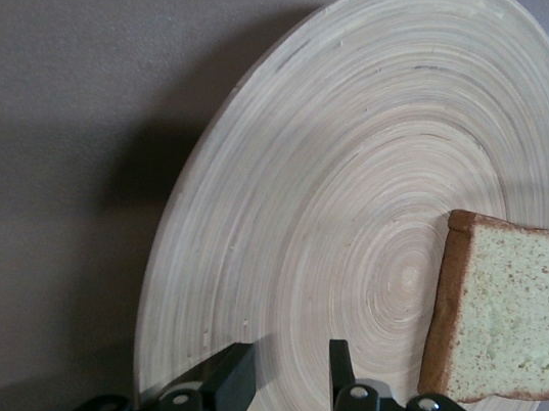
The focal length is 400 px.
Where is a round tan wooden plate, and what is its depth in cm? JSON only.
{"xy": [417, 100], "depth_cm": 18.8}
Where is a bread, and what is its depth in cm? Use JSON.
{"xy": [521, 325], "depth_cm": 23.7}
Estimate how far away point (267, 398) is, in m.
0.17
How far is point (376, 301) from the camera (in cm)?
20.6
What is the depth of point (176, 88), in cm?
13.9
